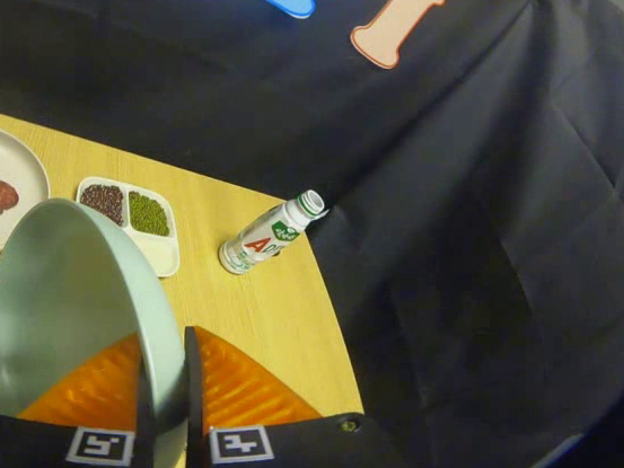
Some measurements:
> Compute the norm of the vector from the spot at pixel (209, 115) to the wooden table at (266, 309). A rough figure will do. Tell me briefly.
Close to 17 in.
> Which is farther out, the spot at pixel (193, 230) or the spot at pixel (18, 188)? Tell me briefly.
The spot at pixel (193, 230), I'd say.
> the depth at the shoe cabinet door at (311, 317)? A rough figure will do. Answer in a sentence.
This photo doesn't show any shoe cabinet door.
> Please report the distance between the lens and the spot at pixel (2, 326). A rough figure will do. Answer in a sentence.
The camera is 7 in from the spot at pixel (2, 326).
